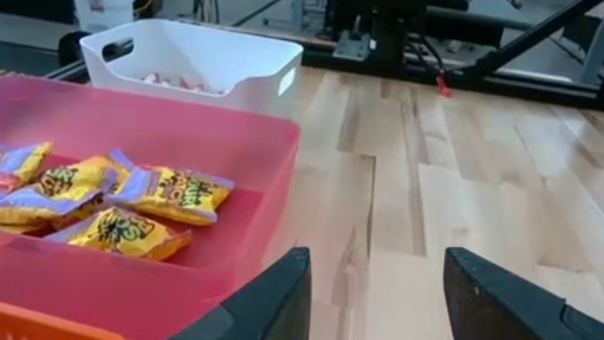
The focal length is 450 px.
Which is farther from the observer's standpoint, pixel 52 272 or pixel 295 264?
pixel 52 272

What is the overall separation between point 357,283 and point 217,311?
24.1cm

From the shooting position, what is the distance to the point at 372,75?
28.04 inches

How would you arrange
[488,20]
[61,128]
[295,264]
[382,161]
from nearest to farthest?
[295,264], [61,128], [382,161], [488,20]

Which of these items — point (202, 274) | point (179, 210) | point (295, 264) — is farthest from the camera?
point (179, 210)

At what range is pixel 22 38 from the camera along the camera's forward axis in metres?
3.535

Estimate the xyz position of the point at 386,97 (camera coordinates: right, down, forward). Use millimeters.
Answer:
(120, -101, 628)

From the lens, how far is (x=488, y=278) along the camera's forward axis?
0.083m

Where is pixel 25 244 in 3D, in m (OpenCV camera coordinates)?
(-0.128, 0.035, 0.218)

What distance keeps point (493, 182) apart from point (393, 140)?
0.391ft

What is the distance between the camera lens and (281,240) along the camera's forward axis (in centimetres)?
33.7

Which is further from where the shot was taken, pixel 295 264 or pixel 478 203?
pixel 478 203

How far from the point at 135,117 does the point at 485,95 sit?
1.713 feet

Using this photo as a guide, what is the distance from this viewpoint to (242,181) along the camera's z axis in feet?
1.279

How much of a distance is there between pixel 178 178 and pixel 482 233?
250mm

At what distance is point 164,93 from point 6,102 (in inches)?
4.84

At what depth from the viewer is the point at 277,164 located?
1.234 ft

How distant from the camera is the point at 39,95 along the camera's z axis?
0.392 m

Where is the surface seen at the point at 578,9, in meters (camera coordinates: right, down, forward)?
(0.396, -0.231, 0.618)

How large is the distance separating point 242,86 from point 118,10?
3.597 meters

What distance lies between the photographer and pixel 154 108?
37.8 centimetres

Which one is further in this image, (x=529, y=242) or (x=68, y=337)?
(x=529, y=242)

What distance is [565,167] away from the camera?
0.485 metres
